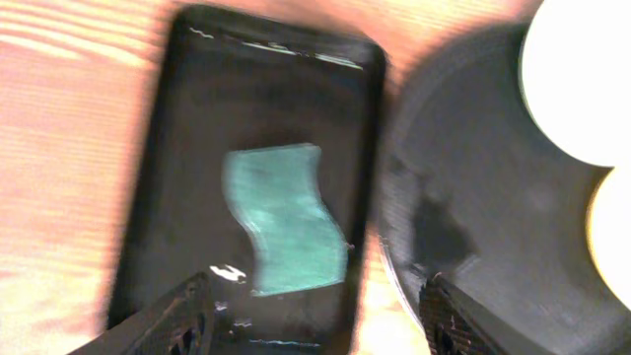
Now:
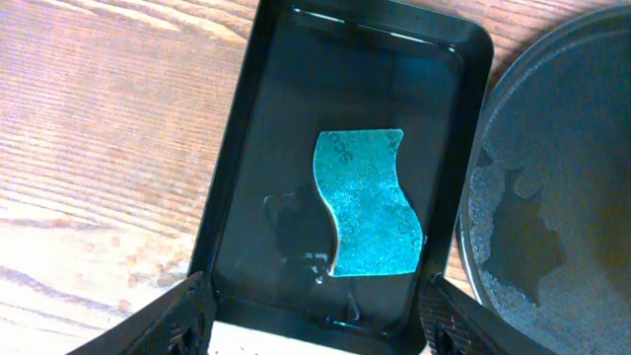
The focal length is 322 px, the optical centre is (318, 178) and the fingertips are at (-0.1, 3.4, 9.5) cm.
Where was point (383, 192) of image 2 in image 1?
[302, 208]
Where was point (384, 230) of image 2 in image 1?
[305, 244]
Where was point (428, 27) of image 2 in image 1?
[336, 49]
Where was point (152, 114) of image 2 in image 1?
[55, 148]
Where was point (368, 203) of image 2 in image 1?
[288, 220]
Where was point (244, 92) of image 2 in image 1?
[155, 118]
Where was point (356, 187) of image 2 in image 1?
[274, 205]
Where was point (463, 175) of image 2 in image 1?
[372, 184]
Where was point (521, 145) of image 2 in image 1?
[430, 152]
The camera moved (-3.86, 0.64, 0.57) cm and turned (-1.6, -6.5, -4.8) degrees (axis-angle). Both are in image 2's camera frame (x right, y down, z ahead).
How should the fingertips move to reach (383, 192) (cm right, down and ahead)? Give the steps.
In image 1: (302, 208)
Lens distortion: small
Without the rotation = (302, 208) rotated by (1.6, 6.5, 4.8) degrees = (336, 199)
Disparity in x = 336 - 383 = -47 px
Pixels from centre = 336 - 318 = 18 px
Depth = (focal length * move right - pixels from centre * move ahead) / disparity = (322 * (-3.86) - 18 * 0.57) / (-47) = (-1242.92 - 10.26) / (-47) = -1253.18 / (-47) = 26.7 cm
Right of the camera = (x - centre x) * depth / focal length = (383 - 318) * 26.7 / 322 = 5.4 cm
Down from the camera = (y - centre y) * depth / focal length = (192 - 178) * 26.7 / 322 = 1.2 cm
From the fingertips = (right, down, depth) - fingertips = (5.4, 1.2, 26.7) - (-0.1, 3.4, 9.5) = (5.5, -2.2, 17.2) cm
Would closing now pinch that exact spot? no
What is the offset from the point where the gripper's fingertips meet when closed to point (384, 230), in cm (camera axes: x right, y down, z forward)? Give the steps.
In image 1: (305, 244)
Lens distortion: small
Without the rotation = (305, 244) rotated by (1.6, 6.5, 4.8) degrees = (336, 235)
Disparity in x = 336 - 384 = -48 px
Pixels from centre = 336 - 318 = 18 px
Depth = (focal length * move right - pixels from centre * move ahead) / disparity = (322 * (-3.86) - 18 * 0.57) / (-48) = (-1242.92 - 10.26) / (-48) = -1253.18 / (-48) = 26.1 cm
Right of the camera = (x - centre x) * depth / focal length = (384 - 318) * 26.1 / 322 = 5.3 cm
Down from the camera = (y - centre y) * depth / focal length = (230 - 178) * 26.1 / 322 = 4.2 cm
From the fingertips = (right, down, depth) - fingertips = (5.3, 4.2, 26.1) - (-0.1, 3.4, 9.5) = (5.4, 0.8, 16.6) cm
Would closing now pinch that exact spot? no
